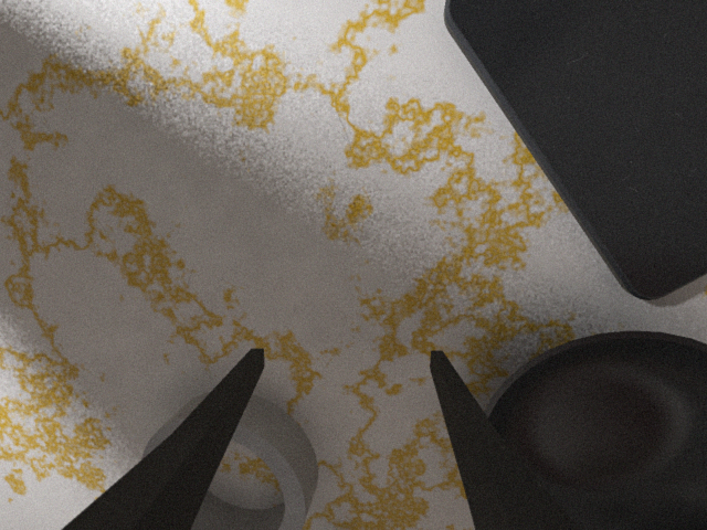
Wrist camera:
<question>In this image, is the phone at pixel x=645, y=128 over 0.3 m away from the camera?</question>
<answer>no</answer>
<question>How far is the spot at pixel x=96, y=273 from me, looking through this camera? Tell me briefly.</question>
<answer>Its depth is about 0.21 m.</answer>
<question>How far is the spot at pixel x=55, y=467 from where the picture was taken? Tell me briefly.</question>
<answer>The spot at pixel x=55, y=467 sits about 0.25 m away.</answer>
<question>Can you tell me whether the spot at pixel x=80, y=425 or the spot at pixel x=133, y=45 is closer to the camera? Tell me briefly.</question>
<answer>the spot at pixel x=133, y=45</answer>
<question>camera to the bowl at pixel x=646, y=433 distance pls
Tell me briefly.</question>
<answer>Estimated at 0.16 m.</answer>
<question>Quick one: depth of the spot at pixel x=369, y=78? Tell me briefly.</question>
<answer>Roughly 0.15 m from the viewpoint.</answer>
